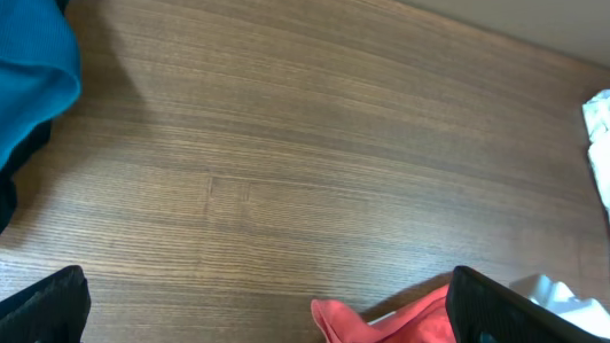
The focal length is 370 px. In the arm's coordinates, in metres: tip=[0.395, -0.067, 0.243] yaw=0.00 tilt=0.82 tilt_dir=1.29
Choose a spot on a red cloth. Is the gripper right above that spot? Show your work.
Red cloth: at (412, 335)
Spot straight below the gripper: (185, 279)
Gap right in the image ~ 0.207 m
Gap up in the image ~ -0.048 m
Image right, in the arm's axes = (cos(yaw), sin(yaw)) = (cos(0.00), sin(0.00)) = (1.000, 0.000)
Image up, in the arm's axes = (-sin(yaw), cos(yaw)) = (0.000, 1.000)
Move = gap right * image right + gap up * image up = 0.207 * (1.000, 0.000) + (-0.048) * (0.000, 1.000) = (0.207, -0.048) m
Goal = tip + move = (0.395, -0.067) + (0.207, -0.048) = (0.602, -0.115) m
Length of the move = sqrt(0.207**2 + (-0.048)**2) = 0.212 m
Lined up (within 0.02 m)? 0.212 >= 0.02, so no
